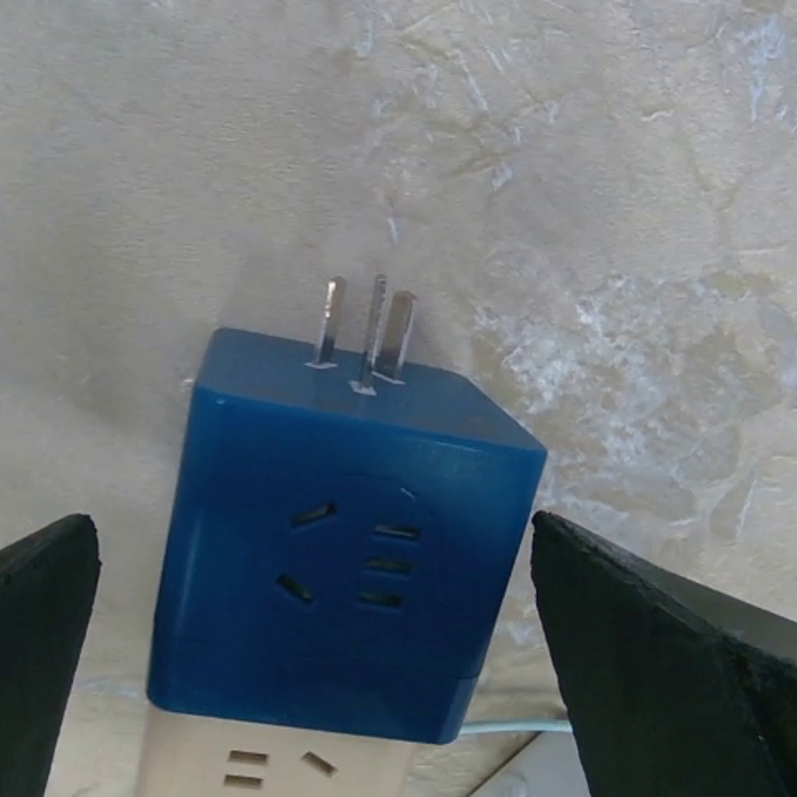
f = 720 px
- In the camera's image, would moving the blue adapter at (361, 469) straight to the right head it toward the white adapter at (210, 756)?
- No
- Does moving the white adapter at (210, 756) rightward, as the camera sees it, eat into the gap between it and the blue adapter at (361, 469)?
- Yes
